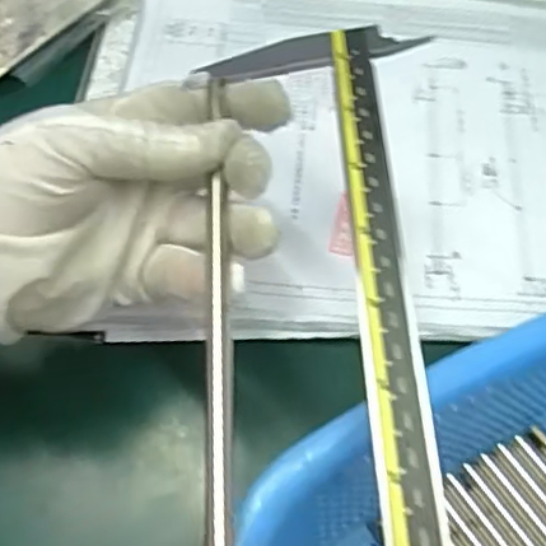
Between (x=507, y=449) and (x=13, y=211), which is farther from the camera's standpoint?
(x=507, y=449)

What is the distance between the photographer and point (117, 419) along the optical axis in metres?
0.332

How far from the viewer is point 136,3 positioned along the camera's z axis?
1.364ft

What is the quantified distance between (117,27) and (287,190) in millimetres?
149

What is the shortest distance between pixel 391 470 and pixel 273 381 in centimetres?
12.9

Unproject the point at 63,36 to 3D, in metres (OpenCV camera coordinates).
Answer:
(-0.112, -0.128, 0.401)

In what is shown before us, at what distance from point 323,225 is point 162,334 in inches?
3.42

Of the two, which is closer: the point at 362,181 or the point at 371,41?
the point at 362,181

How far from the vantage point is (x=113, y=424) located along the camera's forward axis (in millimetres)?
332

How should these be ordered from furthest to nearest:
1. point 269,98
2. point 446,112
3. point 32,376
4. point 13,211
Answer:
1. point 446,112
2. point 32,376
3. point 269,98
4. point 13,211

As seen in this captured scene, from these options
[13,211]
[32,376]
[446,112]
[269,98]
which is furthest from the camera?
[446,112]

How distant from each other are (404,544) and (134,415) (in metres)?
0.163

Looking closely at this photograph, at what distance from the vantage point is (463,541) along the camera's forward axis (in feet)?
0.929

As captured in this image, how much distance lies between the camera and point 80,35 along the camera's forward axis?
1.340 feet

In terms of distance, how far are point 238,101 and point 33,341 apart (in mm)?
138

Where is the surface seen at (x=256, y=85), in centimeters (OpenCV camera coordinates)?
(-0.6, -7.1, 27.6)

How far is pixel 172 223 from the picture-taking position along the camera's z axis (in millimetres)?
272

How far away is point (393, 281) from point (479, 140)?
0.171 m

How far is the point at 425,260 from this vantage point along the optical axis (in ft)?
1.107

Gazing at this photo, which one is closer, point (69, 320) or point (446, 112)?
point (69, 320)

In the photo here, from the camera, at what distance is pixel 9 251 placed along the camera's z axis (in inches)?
9.40

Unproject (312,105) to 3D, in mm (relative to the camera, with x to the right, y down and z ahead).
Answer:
(21, -88, 382)

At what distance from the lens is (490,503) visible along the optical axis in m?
0.291
